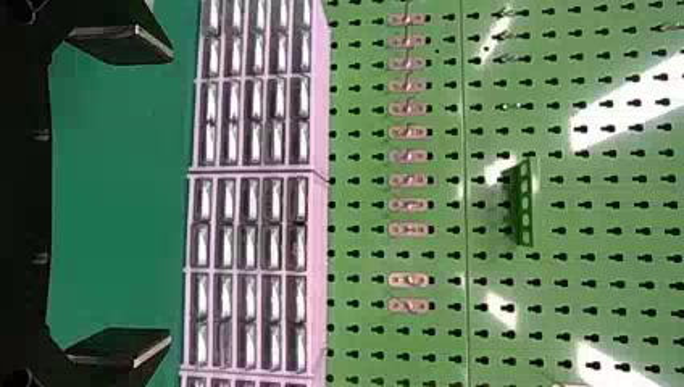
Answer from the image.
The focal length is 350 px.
**From where the camera is, is the point at 136,323 the more distant one compared to the small green bracket at 526,202? Write 1 for yes and 0 for no.**
0

**More than 110 cm between the camera and the point at 292,178? Write 1 for yes and 0 for no.**
0

**How much distance separates the camera from the point at 489,44 in cm? No need to be exact.**
It's about 72 cm away.

